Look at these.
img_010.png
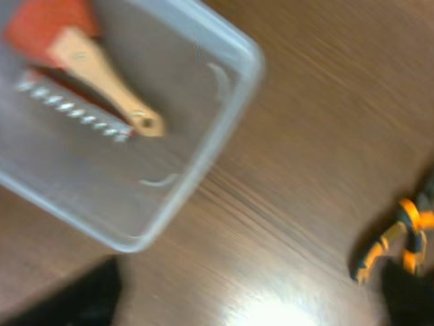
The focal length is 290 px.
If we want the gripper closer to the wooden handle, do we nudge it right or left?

left

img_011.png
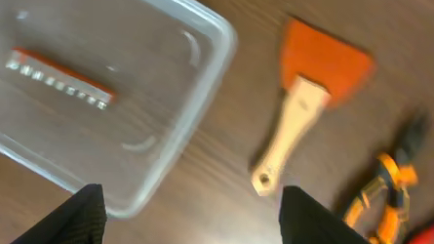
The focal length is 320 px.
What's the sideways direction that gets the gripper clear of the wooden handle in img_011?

left

